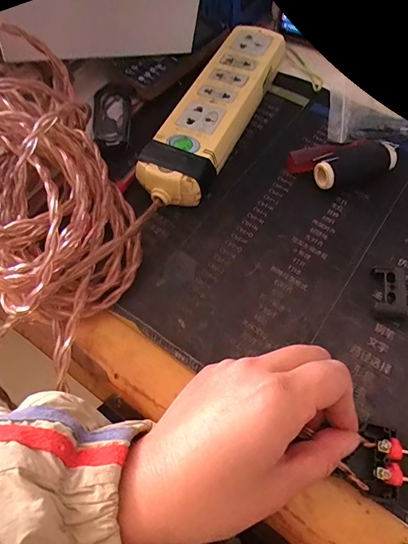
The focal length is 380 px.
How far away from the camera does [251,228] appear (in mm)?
299

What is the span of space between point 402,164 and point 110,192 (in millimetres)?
245

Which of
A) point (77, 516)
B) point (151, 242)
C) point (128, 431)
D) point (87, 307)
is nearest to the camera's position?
point (77, 516)

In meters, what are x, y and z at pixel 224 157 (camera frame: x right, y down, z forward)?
(0.016, -0.094, 0.313)

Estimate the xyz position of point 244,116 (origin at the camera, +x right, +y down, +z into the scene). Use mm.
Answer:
(35, -135, 332)

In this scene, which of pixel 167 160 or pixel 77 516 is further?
pixel 167 160

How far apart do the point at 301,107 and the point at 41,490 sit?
1.186ft

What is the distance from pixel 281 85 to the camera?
1.256 ft

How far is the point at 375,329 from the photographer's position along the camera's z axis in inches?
10.14

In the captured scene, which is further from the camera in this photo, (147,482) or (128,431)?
(128,431)

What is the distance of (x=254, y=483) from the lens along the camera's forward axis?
0.169 meters

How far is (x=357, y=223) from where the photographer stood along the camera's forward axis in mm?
299

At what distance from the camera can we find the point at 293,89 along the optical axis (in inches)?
14.89

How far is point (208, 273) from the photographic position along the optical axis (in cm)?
28.1

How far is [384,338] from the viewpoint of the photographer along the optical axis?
0.834ft

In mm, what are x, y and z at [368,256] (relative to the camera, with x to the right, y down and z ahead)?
(123, -11, 284)

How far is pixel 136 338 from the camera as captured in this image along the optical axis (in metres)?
0.259

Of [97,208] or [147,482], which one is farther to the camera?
[97,208]

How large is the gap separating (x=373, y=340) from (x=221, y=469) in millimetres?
143

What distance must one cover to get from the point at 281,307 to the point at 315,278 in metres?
0.036

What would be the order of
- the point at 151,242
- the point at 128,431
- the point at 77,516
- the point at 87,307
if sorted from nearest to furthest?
1. the point at 77,516
2. the point at 128,431
3. the point at 87,307
4. the point at 151,242

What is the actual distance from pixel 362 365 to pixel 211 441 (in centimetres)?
12.5

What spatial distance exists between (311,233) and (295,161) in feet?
0.218
